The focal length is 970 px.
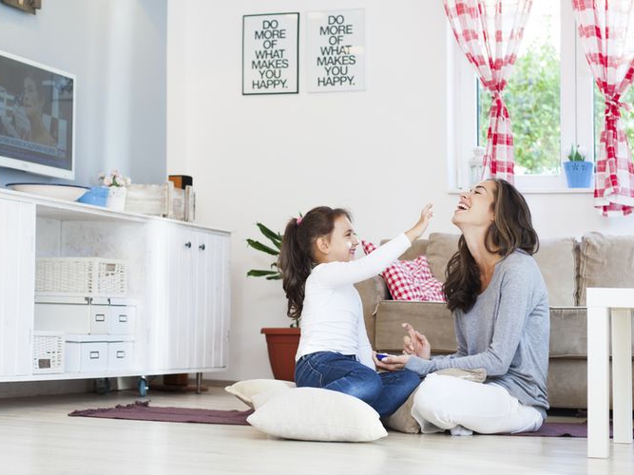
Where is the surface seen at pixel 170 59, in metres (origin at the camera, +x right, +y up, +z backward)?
(-0.87, 1.06, -5.75)

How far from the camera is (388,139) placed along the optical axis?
5.42 m

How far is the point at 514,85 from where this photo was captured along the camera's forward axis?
536 cm

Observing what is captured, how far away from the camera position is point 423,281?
448cm

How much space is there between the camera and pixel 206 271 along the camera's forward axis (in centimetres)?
490

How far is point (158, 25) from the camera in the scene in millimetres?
5666

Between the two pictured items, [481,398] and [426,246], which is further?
[426,246]

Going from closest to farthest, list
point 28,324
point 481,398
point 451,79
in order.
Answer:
point 481,398, point 28,324, point 451,79

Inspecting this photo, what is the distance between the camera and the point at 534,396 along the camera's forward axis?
3086 mm

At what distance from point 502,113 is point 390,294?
138 cm

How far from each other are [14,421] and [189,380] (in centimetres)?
221

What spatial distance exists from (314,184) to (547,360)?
258 cm

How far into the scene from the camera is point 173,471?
216cm

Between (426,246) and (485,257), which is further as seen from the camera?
(426,246)

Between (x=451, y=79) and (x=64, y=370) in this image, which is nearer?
(x=64, y=370)

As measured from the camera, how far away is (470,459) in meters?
2.43

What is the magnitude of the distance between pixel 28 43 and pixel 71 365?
5.08 ft

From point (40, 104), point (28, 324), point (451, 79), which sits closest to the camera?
point (28, 324)

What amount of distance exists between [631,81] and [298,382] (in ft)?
9.09

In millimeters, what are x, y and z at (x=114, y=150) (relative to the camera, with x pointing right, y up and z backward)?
(-1074, 461, -5147)

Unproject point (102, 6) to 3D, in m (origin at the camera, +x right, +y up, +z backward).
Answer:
(-1.13, 1.22, -5.10)

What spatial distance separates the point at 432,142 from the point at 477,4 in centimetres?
78

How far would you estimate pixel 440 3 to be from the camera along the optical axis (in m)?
5.38
